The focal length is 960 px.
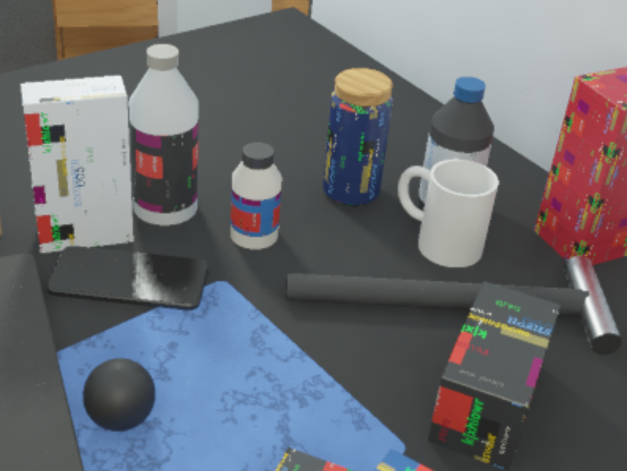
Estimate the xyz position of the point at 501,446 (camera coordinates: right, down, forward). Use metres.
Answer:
(0.145, 0.162, 0.748)

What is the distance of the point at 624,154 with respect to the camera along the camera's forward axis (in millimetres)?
899

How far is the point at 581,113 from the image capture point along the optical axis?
3.000ft

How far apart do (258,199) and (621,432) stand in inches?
15.10

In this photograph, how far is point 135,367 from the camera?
742 millimetres

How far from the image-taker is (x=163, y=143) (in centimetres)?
92.1

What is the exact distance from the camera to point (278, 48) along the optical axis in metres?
1.325

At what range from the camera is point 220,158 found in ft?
3.572

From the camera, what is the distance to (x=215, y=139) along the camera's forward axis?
1.121 meters

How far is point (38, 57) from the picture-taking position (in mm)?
2630

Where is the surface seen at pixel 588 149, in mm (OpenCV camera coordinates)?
(260, -82, 917)

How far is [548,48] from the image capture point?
1.119 m

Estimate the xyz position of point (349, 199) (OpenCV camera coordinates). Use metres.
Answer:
(0.038, -0.038, 1.021)
